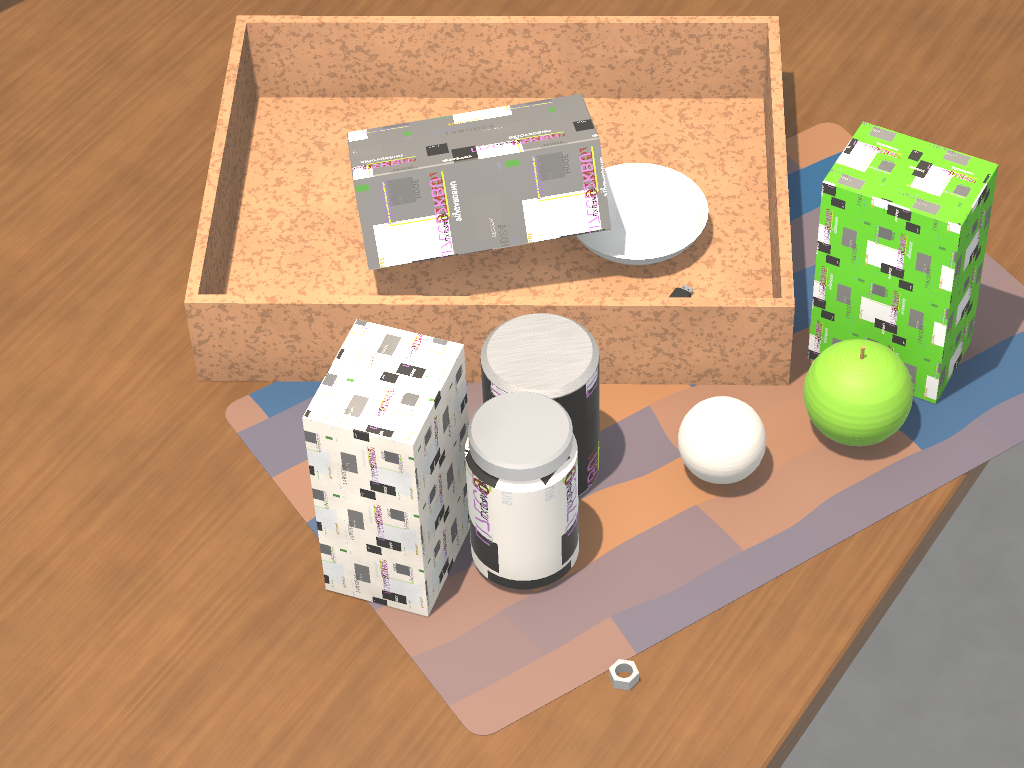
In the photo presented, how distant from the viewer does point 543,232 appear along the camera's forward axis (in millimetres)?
1666

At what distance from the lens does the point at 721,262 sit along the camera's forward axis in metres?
1.728

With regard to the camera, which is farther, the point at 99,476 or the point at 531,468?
the point at 99,476

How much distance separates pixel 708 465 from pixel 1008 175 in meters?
0.386

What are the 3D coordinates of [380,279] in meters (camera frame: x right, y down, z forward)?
(-0.093, -0.074, 1.726)

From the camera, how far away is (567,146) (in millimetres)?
1641

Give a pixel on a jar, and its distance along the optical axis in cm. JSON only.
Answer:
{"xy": [522, 490], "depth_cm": 146.2}

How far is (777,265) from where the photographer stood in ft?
5.418

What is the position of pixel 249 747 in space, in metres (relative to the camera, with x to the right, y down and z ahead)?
(-0.157, 0.217, 1.464)

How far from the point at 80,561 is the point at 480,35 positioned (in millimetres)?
512

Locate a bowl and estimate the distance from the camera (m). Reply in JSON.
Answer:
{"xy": [648, 214], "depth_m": 1.758}

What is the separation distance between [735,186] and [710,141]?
2.05 inches

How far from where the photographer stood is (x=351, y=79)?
1.848m

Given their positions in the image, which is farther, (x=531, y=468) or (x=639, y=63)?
(x=639, y=63)

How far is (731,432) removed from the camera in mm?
1552

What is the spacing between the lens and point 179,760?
1.459 m

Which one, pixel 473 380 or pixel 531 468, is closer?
pixel 531 468

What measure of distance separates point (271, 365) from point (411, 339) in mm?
218

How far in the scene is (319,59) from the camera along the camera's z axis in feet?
6.022
